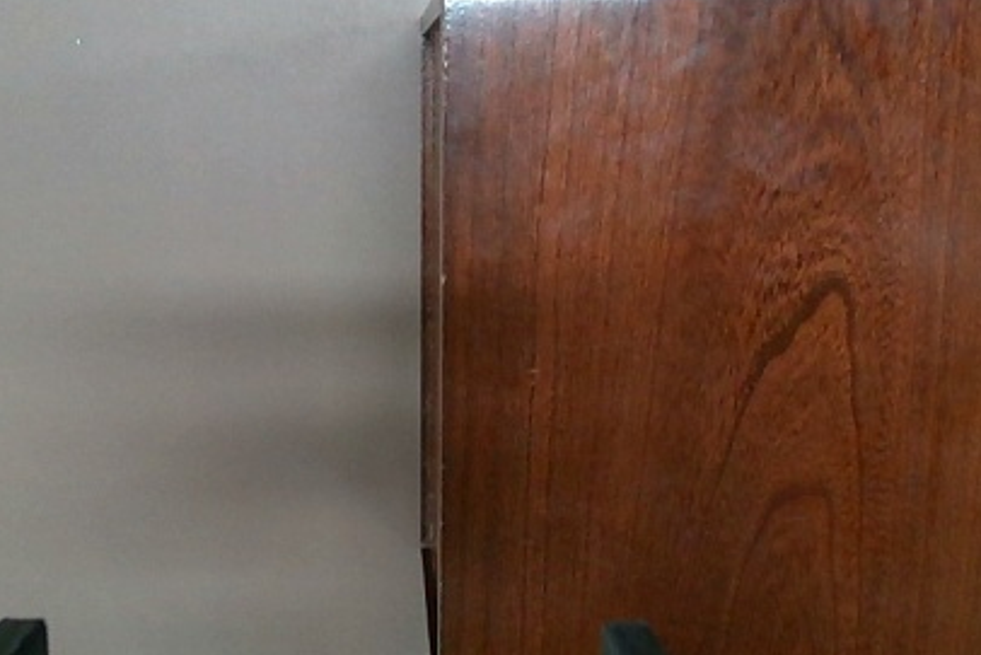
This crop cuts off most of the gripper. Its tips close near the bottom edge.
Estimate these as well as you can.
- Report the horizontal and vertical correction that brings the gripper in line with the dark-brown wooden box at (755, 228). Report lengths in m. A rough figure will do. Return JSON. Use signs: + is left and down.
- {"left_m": -0.16, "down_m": -0.07}
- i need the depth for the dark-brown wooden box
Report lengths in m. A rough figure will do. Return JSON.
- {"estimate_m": 0.37}
